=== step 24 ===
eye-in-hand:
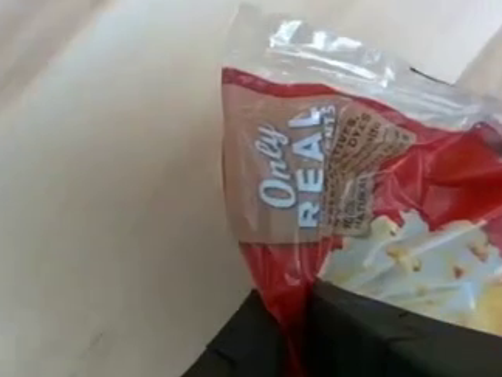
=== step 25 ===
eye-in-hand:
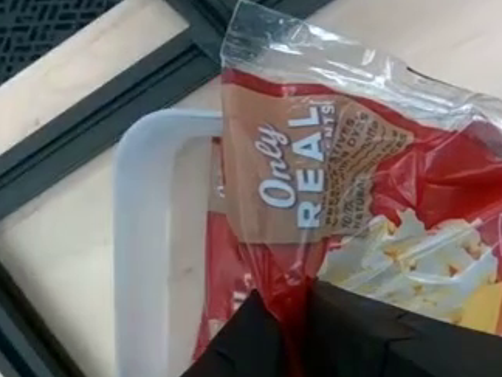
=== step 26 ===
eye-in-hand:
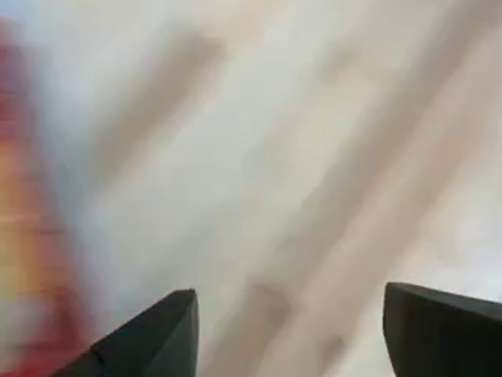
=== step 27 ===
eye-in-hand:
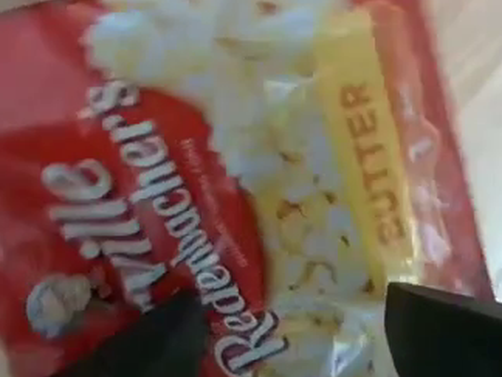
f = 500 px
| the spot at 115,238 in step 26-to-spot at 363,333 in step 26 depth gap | 5.9 cm. |
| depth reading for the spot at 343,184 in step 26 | 37.0 cm. |
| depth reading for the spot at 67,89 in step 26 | 29.9 cm. |
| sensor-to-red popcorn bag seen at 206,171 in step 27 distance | 11.4 cm. |
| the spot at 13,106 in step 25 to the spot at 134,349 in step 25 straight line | 13.5 cm. |
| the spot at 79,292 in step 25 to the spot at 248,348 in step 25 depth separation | 17.6 cm. |
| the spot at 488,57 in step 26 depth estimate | 44.9 cm. |
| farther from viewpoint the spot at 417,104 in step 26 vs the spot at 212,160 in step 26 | The spot at 417,104 in step 26. |
